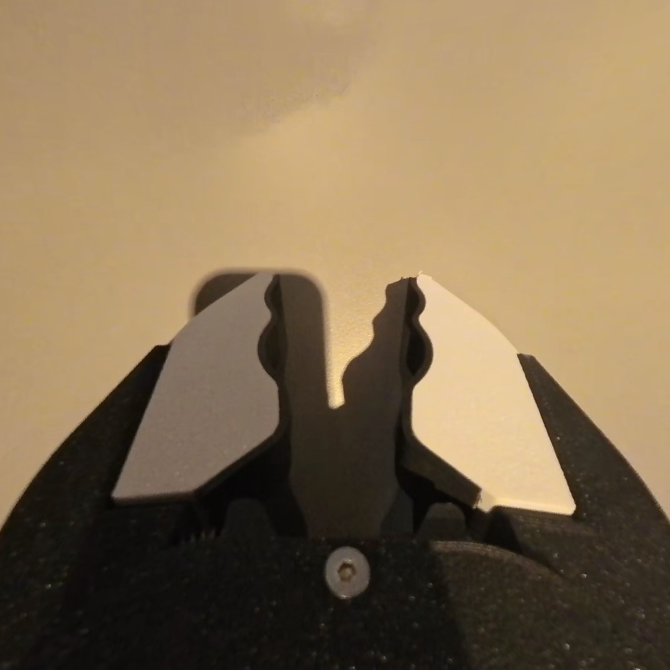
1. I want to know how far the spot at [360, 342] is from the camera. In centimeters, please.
14.7 centimeters
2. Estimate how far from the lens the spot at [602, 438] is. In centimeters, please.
7.1 centimeters
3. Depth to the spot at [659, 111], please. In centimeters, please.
16.1 centimeters
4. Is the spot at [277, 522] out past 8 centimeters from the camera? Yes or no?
yes
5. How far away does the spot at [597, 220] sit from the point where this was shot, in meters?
0.155 meters
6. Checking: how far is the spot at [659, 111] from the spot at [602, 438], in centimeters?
17.9 centimeters
